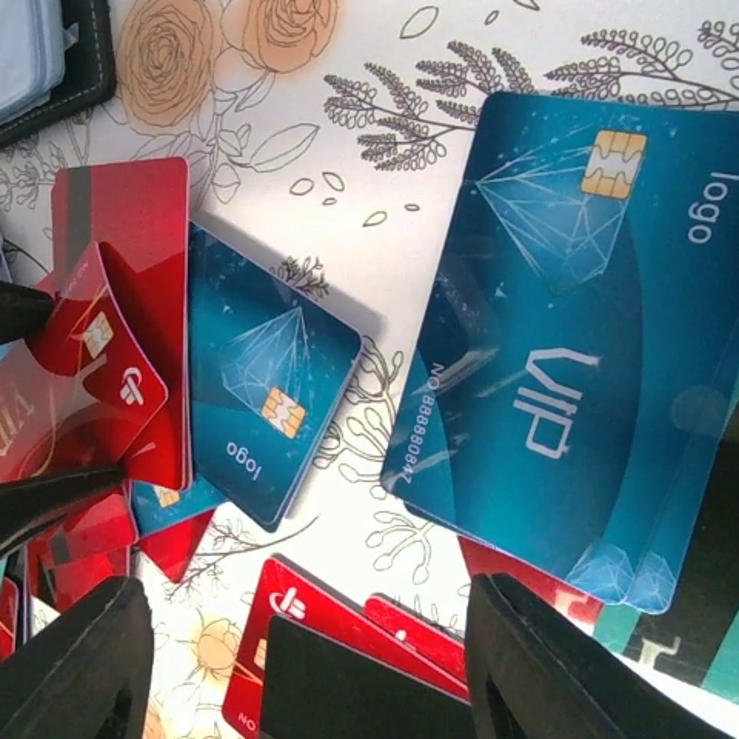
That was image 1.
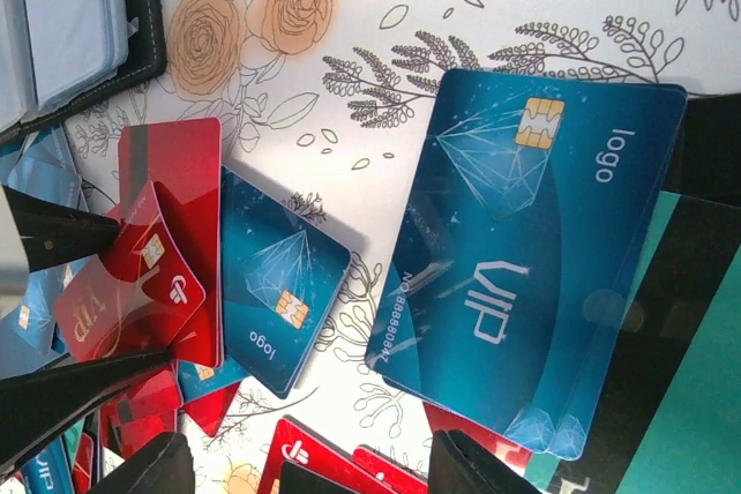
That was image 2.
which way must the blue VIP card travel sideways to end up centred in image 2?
left
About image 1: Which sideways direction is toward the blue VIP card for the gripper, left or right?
right
